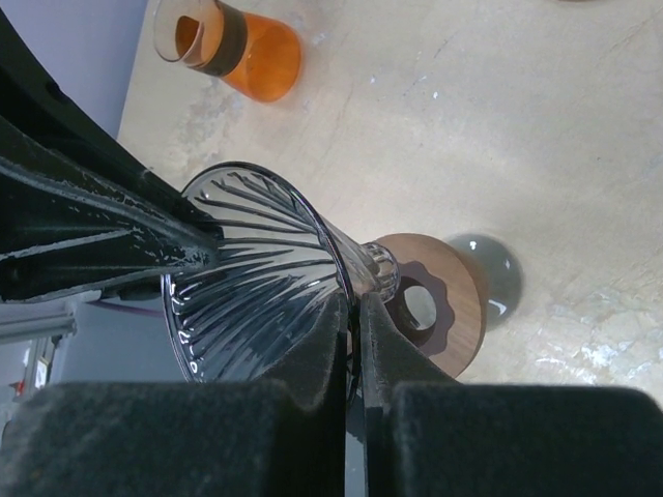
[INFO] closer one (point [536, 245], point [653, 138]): point [653, 138]
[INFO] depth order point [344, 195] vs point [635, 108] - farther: point [344, 195]
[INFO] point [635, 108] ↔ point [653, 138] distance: 2.6 cm
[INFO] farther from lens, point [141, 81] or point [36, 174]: point [141, 81]
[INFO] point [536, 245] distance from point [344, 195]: 19.8 cm
